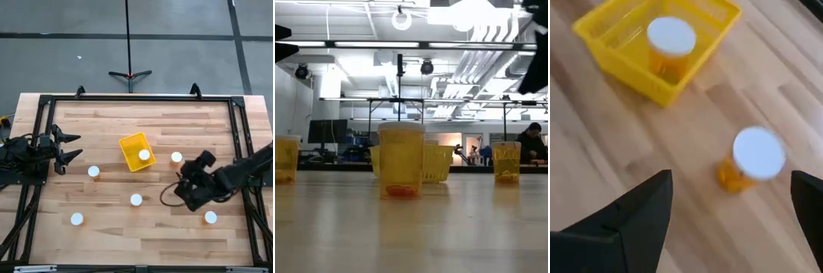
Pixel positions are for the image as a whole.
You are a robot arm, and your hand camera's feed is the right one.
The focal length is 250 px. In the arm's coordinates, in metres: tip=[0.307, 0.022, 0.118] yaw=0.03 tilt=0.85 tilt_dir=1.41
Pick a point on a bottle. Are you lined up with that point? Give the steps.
Bottle: at (757, 157)
Spot straight below the gripper: (694, 221)
Error right in the image: about 0.038 m
Error up in the image: about 0.040 m
Image right, in the arm's axes = (cos(yaw), sin(yaw)) = (cos(0.03), sin(0.03)) = (1.000, 0.030)
Image up, in the arm's axes = (-sin(yaw), cos(yaw)) = (-0.030, 1.000)
Move = error right * image right + error up * image up = 0.038 * (1.000, 0.030) + 0.040 * (-0.030, 1.000) = (0.037, 0.041) m
Goal = tip + move = (0.307, 0.022) + (0.037, 0.041) = (0.344, 0.063) m
Distance to move = sqrt(0.037^2 + 0.041^2) = 0.055 m
Lined up (within 0.02 m)? 0.055 >= 0.02, so no
